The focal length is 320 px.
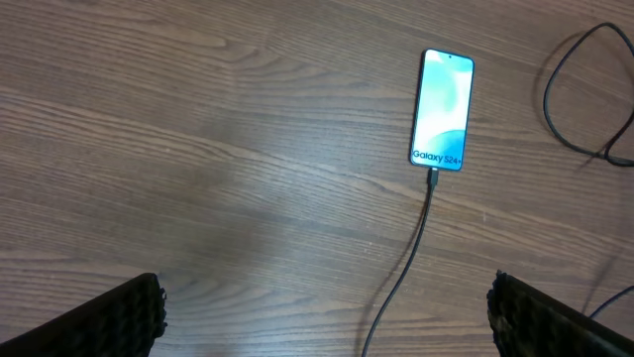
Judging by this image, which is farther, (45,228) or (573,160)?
(573,160)

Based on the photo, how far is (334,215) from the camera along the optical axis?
0.409 m

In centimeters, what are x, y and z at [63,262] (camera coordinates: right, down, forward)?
(-28.0, 9.2, 35.1)

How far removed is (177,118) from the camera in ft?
1.231

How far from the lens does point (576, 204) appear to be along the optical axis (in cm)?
48.0

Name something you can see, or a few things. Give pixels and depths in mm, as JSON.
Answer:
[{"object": "charger", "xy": [421, 233], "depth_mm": 427}, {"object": "phone", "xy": [443, 110], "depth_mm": 430}]

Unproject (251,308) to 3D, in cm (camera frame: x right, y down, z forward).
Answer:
(-8.1, 15.7, 38.8)

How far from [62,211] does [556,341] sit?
43.6 cm

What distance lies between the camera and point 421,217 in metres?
0.431

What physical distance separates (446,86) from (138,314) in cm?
44.2

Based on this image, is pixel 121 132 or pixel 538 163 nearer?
pixel 121 132

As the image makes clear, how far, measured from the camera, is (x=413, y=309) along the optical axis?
42.8 centimetres

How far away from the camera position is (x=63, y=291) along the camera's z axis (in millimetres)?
351

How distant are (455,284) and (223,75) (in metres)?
0.407

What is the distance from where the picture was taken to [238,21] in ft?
1.281

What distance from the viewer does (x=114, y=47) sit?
0.364 metres

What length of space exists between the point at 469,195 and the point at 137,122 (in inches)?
17.07
